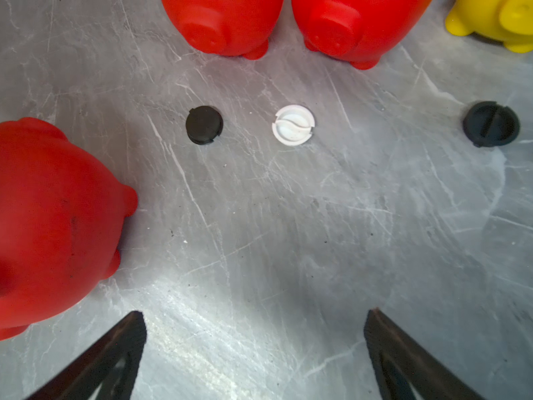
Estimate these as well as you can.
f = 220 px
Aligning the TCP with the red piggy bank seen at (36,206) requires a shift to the left.
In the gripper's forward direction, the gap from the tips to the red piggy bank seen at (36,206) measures 3.9 centimeters.
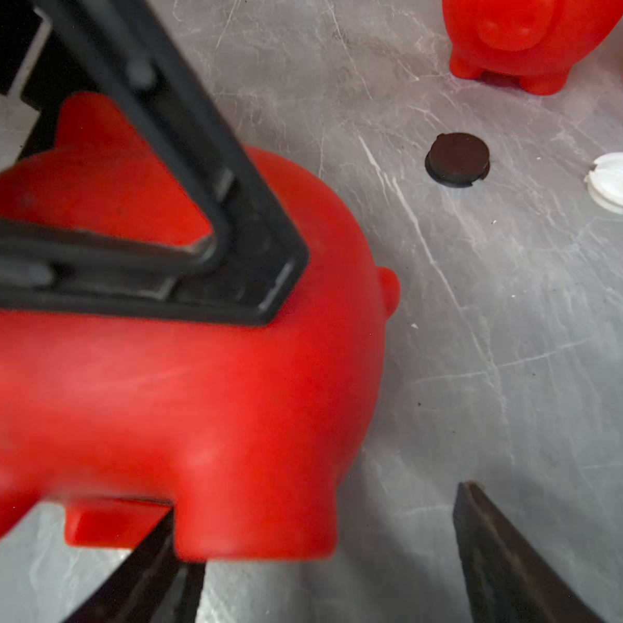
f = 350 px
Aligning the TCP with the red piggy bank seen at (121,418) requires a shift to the left.
